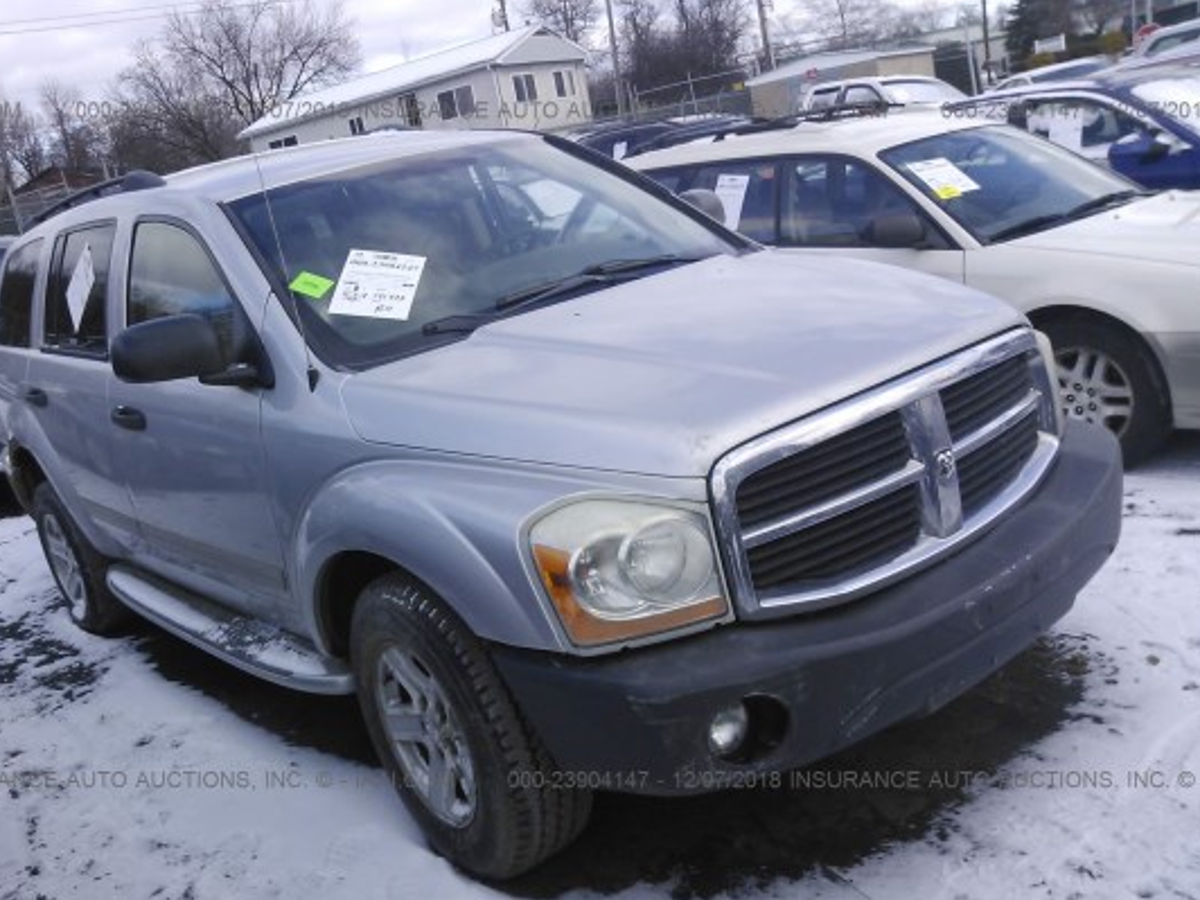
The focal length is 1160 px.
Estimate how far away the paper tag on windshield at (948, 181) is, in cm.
571.9
